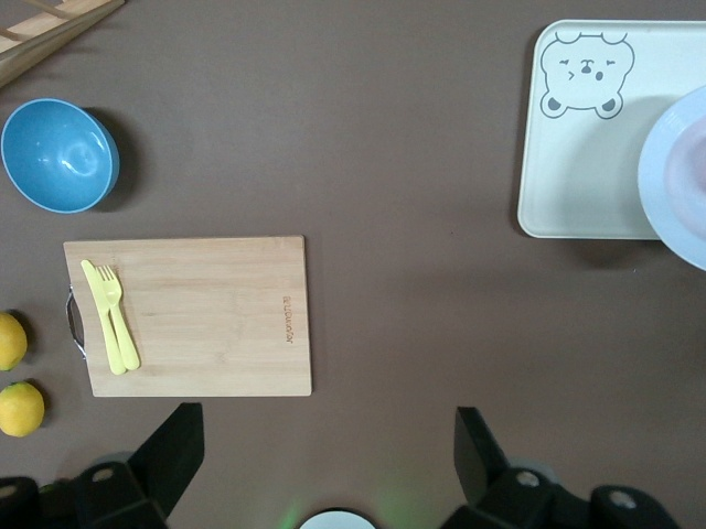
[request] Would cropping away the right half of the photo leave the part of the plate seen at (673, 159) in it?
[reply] no
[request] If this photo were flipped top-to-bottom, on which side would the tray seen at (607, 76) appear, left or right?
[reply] right
